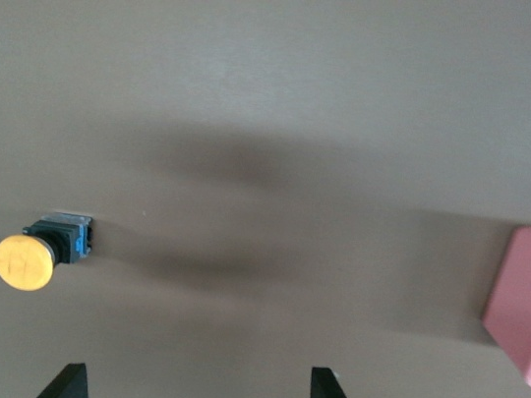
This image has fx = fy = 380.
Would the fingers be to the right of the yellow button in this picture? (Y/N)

Y

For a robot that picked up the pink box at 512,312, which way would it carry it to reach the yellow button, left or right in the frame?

left

